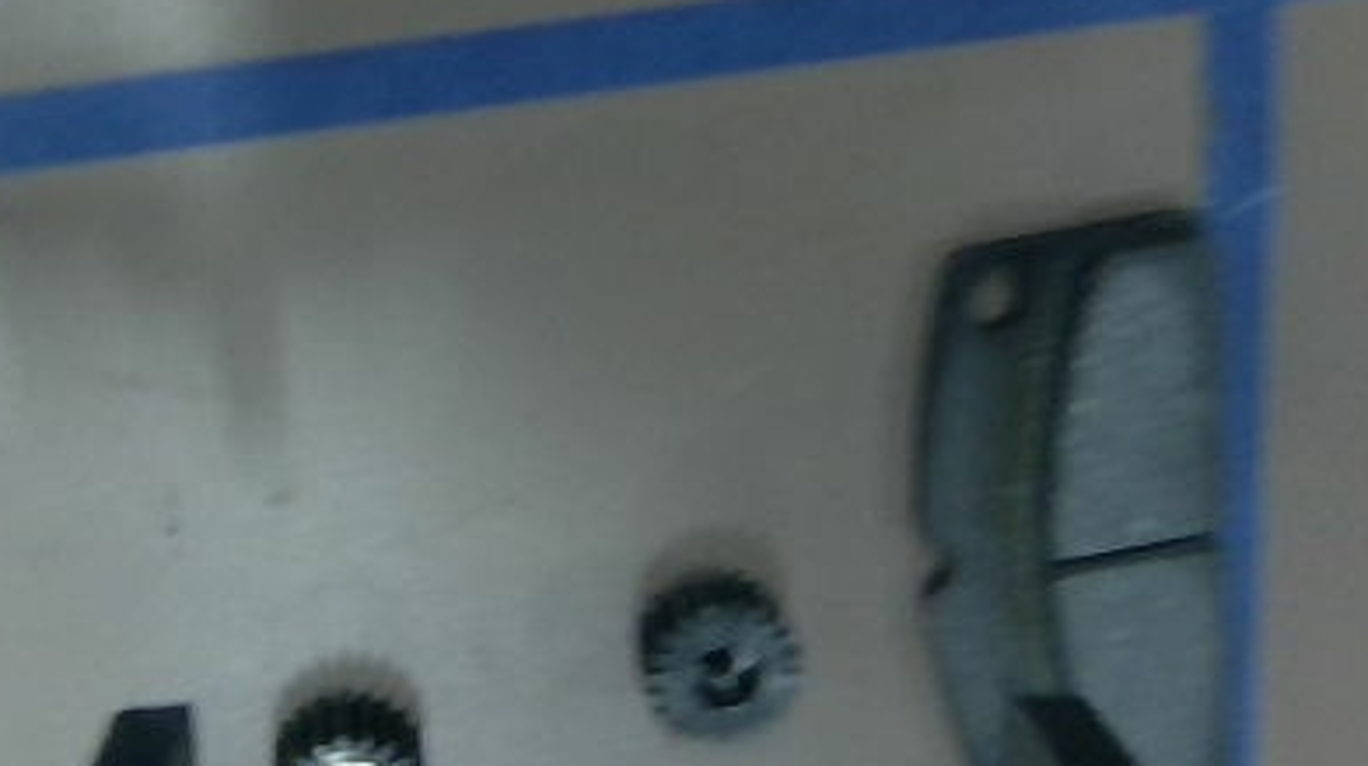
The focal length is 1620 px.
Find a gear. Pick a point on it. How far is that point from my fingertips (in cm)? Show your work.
Where the fingertips would meet: at (593, 763), depth ≈ 16.0 cm
Gear: at (718, 655), depth ≈ 22.6 cm
Ahead = object depth - fingertip depth = 22.6 - 16.0 = 6.6 cm
Right of the fingertips ≈ 2.3 cm
Down from the fingertips ≈ 0.9 cm
Straight-line distance = √(ahead² + right² + down²) = √(6.6² + 2.3² + 0.9²) = 7.0 cm
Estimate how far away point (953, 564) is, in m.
0.225
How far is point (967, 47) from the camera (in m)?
0.212
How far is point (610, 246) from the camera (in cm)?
21.5
